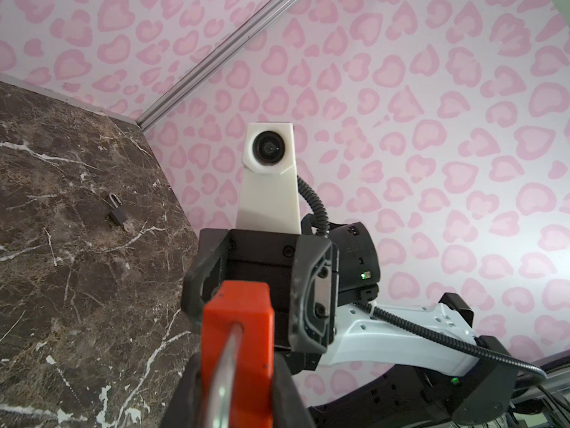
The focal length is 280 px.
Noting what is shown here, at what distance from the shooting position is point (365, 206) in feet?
2.546

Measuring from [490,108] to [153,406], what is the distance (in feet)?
2.883

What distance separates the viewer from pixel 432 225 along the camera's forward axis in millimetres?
766

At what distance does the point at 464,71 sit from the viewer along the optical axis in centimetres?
72.7

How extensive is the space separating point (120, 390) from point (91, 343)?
0.070 m

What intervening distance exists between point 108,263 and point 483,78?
0.870 m

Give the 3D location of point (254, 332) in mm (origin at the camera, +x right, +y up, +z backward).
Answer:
(-9, -32, -80)

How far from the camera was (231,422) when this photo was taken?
0.256 ft

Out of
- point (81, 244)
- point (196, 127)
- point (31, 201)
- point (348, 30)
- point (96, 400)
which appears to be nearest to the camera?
point (96, 400)

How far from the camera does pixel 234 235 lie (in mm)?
194

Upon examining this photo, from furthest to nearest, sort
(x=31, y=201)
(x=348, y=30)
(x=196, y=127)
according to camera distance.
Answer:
(x=196, y=127)
(x=348, y=30)
(x=31, y=201)

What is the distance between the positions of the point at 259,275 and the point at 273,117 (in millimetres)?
645

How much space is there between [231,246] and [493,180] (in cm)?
75.4

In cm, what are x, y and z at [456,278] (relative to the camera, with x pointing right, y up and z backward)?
(40.2, -14.5, -77.0)

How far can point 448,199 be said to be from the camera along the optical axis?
2.487 ft

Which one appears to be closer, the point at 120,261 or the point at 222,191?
the point at 120,261

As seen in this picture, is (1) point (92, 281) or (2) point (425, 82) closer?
(1) point (92, 281)

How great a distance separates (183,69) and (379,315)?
2.361 ft

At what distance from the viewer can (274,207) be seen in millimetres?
200

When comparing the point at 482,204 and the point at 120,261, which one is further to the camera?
the point at 482,204

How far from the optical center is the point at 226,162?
0.797 meters

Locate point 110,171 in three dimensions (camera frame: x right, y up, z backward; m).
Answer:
(-0.363, 0.082, -0.527)

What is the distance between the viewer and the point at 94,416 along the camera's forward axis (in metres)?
0.297
